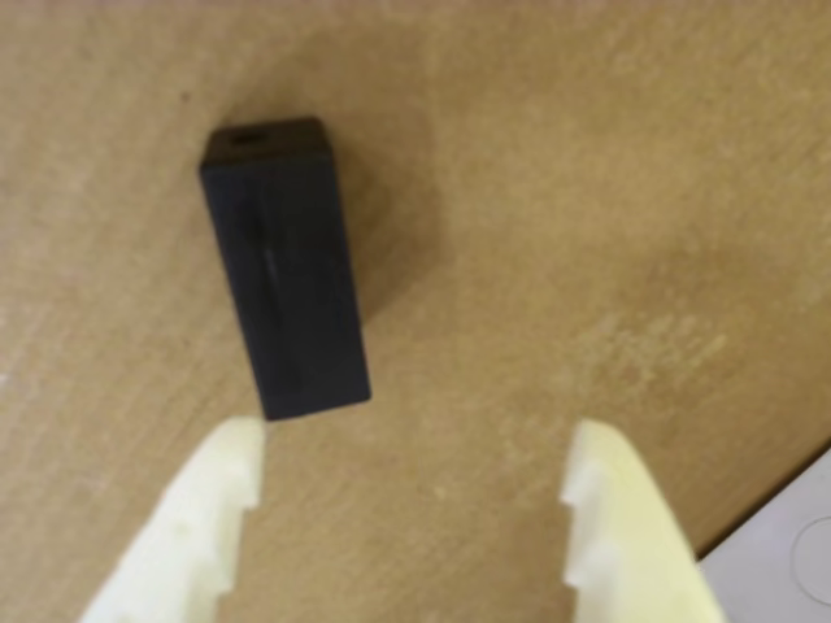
From the lens, the block seen at x=286, y=266 is about six inches away.
